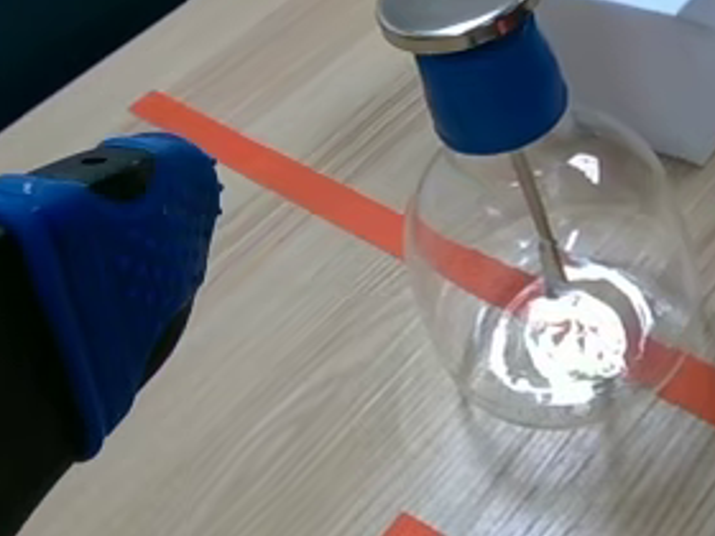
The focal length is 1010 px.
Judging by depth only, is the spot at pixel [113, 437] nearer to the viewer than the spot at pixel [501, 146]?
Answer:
No.
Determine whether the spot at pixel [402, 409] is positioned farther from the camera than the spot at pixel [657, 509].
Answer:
Yes.
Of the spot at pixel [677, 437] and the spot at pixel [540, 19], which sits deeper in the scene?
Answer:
The spot at pixel [540, 19].
